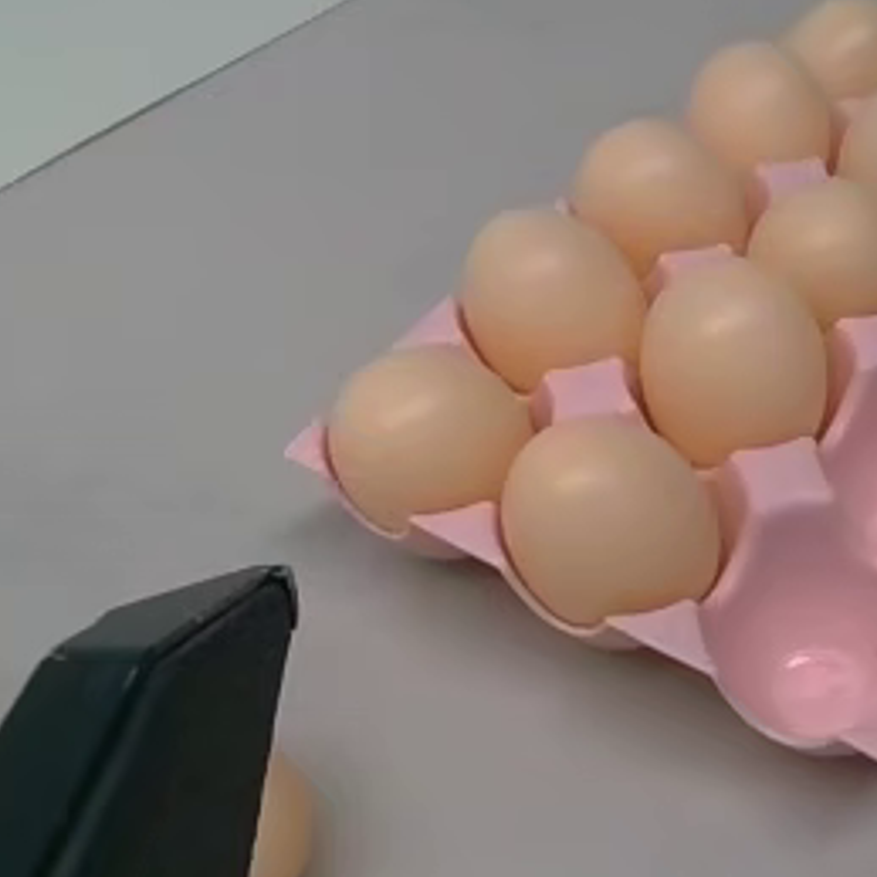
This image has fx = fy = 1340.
Operator: Where is the smooth orange-tan egg located with respect to the camera? Answer as x, y, z in inches, with axes x right, y up, z backward.
Robot: (0.0, 0.1, -9.2)
